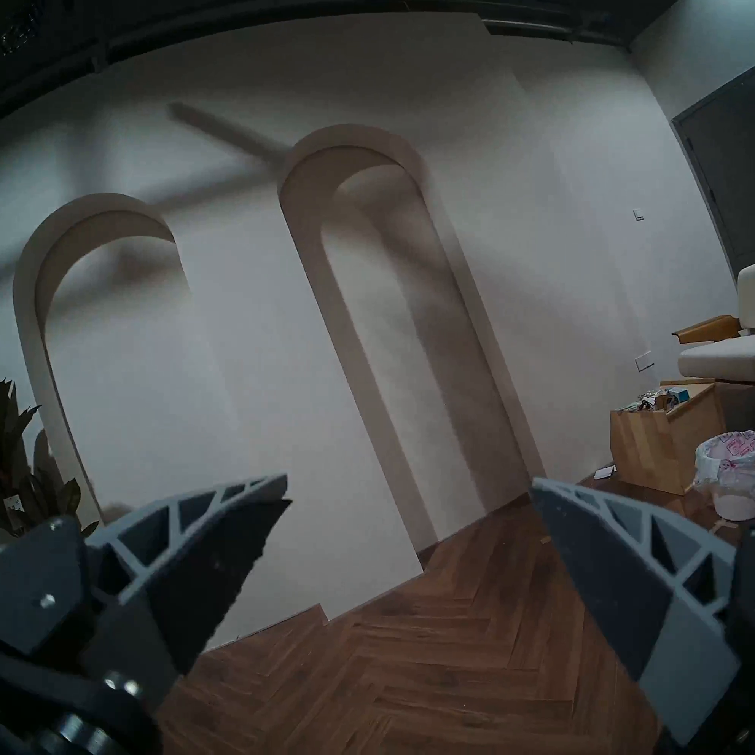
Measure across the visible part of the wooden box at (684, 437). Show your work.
True span ≈ 52.8 cm
Edges: (611, 448), (725, 431)
Span in the image = √((725 - 611)² + (448 - 431)²) = 115 px
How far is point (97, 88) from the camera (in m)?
1.403
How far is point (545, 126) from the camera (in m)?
2.387
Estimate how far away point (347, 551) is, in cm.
160.9
